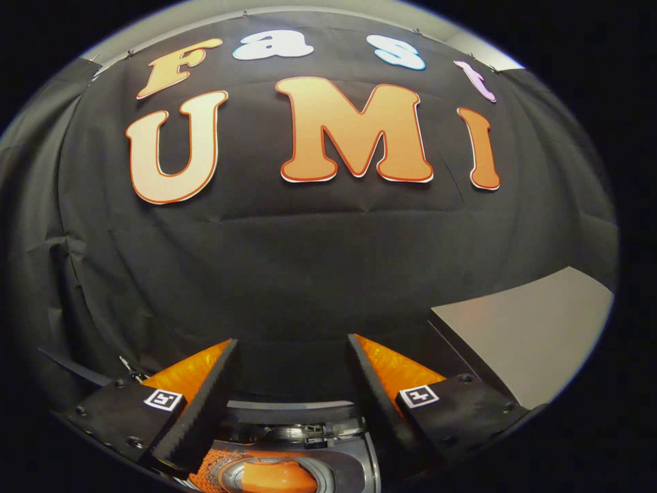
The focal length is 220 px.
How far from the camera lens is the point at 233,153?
452 mm

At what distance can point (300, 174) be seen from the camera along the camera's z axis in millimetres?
482

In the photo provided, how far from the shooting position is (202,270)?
1.653 feet

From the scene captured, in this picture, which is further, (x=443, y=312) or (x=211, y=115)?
(x=211, y=115)

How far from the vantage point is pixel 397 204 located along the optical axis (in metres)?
0.532

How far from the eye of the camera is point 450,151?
0.533 m

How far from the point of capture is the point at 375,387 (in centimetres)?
8.3

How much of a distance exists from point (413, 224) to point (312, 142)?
337 mm

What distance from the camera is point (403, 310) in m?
0.592

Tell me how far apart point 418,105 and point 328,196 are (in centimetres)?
44.6

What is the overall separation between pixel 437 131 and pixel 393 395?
70.4cm

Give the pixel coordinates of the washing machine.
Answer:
(289, 418)

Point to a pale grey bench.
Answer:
(525, 336)

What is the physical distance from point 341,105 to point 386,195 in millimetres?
289

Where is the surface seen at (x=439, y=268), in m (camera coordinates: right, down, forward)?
(0.320, 0.066, 0.587)

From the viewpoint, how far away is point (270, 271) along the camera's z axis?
0.524 metres

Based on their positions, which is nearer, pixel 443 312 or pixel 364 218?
pixel 443 312

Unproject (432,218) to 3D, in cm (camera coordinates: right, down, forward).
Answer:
(28.1, -8.8, 55.5)
